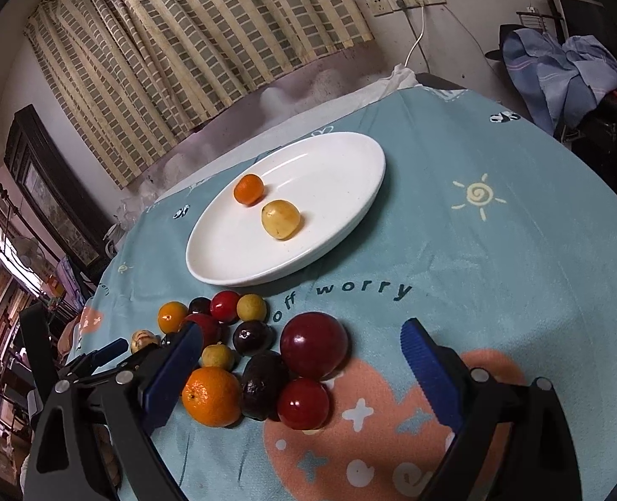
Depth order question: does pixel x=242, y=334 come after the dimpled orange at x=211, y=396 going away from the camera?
yep
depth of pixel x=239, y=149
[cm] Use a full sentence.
Measured from the camera, pixel x=239, y=149 is 62.8 centimetres away.
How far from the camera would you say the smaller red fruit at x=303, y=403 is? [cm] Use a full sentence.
From where the picture was taken, the smaller red fruit at x=303, y=403 is about 12.2 centimetres away.
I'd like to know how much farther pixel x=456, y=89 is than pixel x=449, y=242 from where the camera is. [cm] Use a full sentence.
Along the optical axis, pixel x=456, y=89 is offset behind pixel x=449, y=242 by 17.4 centimetres.
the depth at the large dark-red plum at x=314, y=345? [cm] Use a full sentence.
The large dark-red plum at x=314, y=345 has a depth from the camera of 13.7 centimetres.
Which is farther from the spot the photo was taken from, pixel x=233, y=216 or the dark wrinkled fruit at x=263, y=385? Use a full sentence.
Given pixel x=233, y=216 and the dark wrinkled fruit at x=263, y=385, the farther one from the lens is pixel x=233, y=216.
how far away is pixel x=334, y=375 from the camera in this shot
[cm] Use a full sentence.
By my estimate, pixel x=334, y=375 is 14.6 centimetres from the camera.
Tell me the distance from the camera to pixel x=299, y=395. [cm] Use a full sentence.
Pixel x=299, y=395 sits 12.6 centimetres from the camera.
